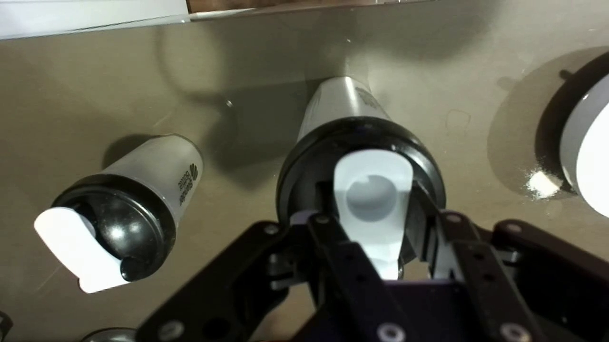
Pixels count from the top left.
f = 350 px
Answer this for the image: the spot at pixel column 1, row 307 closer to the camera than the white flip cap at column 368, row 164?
no
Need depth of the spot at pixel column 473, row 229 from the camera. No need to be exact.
~5 inches
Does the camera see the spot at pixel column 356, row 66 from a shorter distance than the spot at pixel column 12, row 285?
yes
